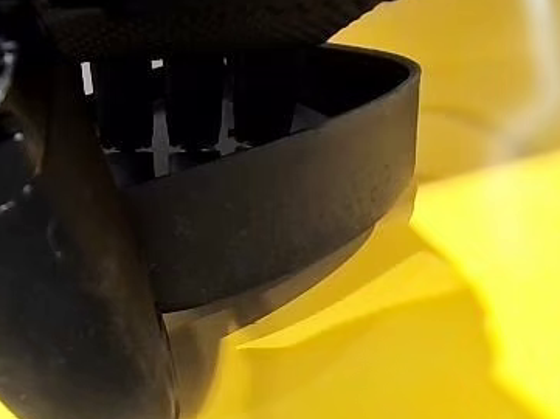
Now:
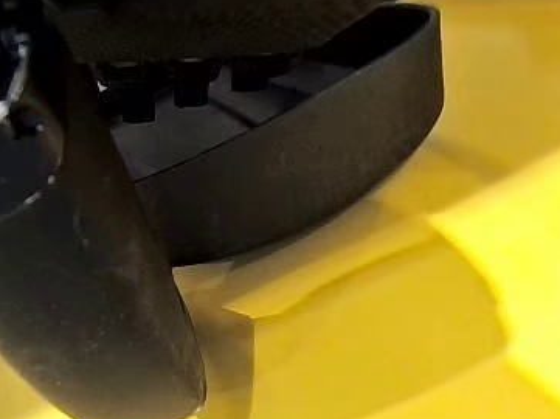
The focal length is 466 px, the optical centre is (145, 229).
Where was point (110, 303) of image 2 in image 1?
on the gripper
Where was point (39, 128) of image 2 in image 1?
on the gripper
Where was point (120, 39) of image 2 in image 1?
on the gripper
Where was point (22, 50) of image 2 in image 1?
on the gripper
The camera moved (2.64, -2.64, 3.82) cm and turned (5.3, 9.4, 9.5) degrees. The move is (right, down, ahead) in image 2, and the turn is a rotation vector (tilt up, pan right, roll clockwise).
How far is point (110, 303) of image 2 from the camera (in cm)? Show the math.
Same point in image 1: it moves with the camera, so can't triangulate
Estimated depth ≈ 6.4 cm
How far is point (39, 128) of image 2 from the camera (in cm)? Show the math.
Same point in image 1: it moves with the camera, so can't triangulate
Estimated depth ≈ 5.2 cm
